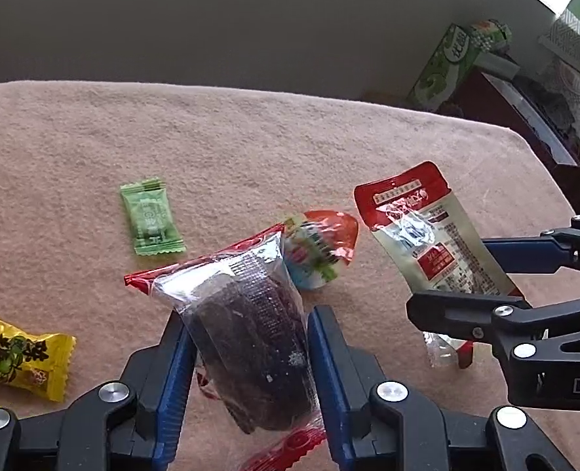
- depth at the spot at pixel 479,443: 2.7in
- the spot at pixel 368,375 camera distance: 3.5in
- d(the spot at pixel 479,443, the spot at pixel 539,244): 5.6in
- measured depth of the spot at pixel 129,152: 8.5in
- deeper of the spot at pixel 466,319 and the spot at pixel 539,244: the spot at pixel 539,244
